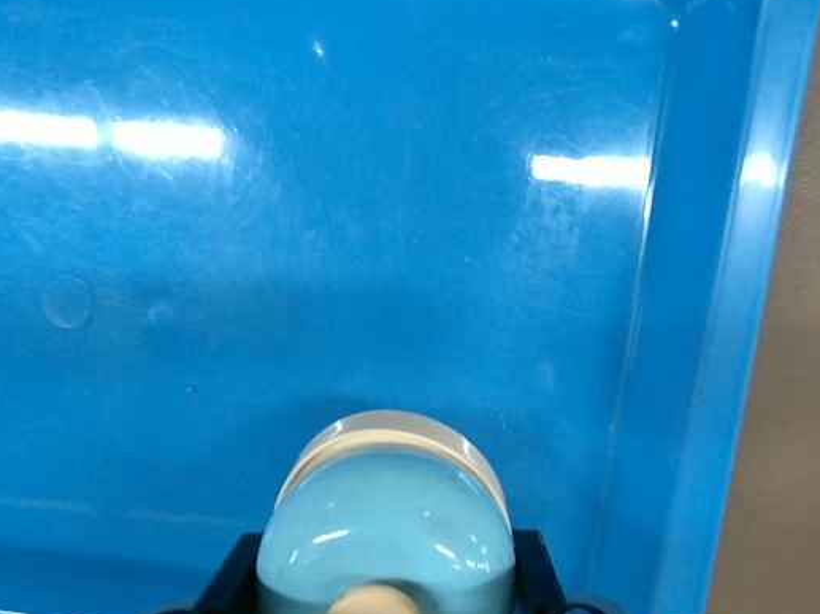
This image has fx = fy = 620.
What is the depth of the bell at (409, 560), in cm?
13.0
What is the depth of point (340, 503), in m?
0.125
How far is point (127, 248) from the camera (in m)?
0.187
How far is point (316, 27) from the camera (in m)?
0.175
